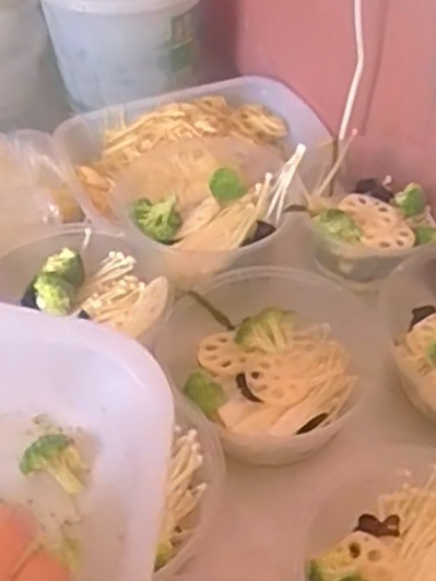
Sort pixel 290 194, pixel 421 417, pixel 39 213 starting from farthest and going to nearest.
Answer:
1. pixel 39 213
2. pixel 290 194
3. pixel 421 417

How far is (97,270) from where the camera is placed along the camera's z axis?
0.683 meters

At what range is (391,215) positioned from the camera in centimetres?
72.1

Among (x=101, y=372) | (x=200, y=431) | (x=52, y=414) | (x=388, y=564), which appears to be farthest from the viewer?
(x=200, y=431)

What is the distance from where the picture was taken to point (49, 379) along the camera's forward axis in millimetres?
383

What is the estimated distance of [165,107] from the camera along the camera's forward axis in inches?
36.98

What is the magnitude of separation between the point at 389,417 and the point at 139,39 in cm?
58.6

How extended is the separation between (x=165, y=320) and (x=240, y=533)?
0.172 meters

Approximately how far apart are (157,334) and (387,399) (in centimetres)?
19.5

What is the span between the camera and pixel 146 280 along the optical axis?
26.51 inches

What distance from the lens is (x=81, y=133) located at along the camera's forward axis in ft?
3.148

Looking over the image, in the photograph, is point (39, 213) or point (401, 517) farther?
point (39, 213)

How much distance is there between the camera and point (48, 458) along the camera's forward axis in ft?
1.252

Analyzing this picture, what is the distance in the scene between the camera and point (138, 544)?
0.329 metres

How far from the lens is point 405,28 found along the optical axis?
75.9 cm

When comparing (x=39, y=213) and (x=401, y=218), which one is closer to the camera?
(x=401, y=218)

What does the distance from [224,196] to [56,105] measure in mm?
416

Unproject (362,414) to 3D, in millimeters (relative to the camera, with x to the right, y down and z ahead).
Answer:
(119, 102, 633)

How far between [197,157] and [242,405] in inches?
14.74

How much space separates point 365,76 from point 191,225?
9.52 inches

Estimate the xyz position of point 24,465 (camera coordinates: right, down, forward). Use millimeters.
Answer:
(-93, 85, 382)

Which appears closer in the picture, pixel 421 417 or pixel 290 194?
pixel 421 417

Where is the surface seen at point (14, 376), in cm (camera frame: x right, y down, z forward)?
(-9.8, 4.2, 38.7)
